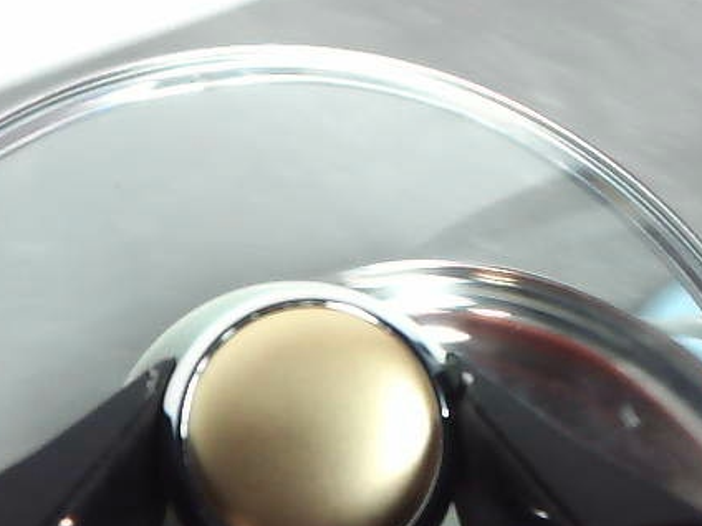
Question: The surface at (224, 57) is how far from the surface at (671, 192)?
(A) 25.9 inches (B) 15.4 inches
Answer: B

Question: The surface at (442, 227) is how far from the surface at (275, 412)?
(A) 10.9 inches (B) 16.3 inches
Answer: B

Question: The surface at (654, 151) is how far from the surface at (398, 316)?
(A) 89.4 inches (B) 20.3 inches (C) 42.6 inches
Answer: B

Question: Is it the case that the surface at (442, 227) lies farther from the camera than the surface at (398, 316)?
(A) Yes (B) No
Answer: A

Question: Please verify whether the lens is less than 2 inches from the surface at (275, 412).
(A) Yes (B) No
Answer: B

